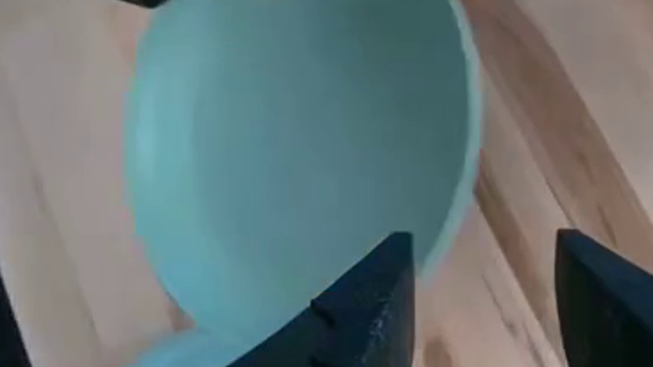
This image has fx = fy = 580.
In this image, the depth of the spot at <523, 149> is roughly 347mm.
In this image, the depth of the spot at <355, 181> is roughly 250mm.
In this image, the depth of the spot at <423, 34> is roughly 227mm.
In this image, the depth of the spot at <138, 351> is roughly 412mm.
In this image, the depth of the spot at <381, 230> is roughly 241mm.
